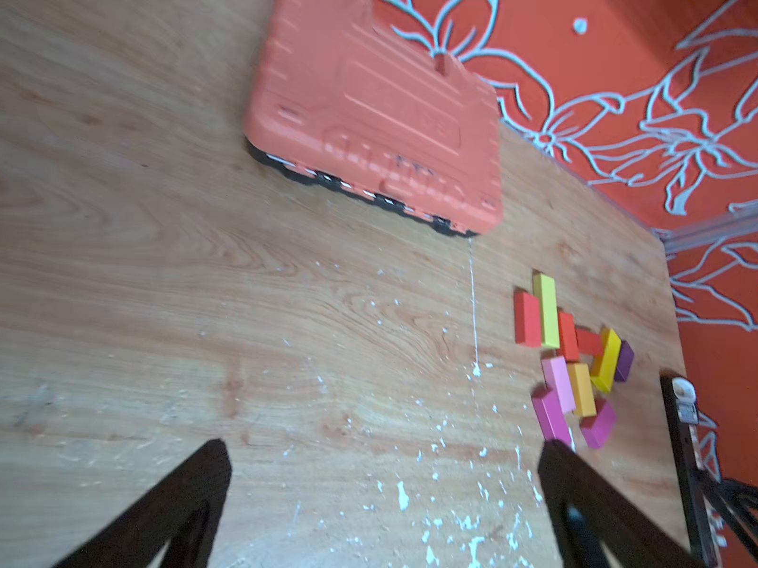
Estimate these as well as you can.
Operator: gripper pushed 0.56 m where it points... still short of the magenta rectangular block at 552,365? (Y/N)
Robot: N
Operator: Right or left: which way to slide the gripper toward the magenta rectangular block at 552,365?
Robot: right
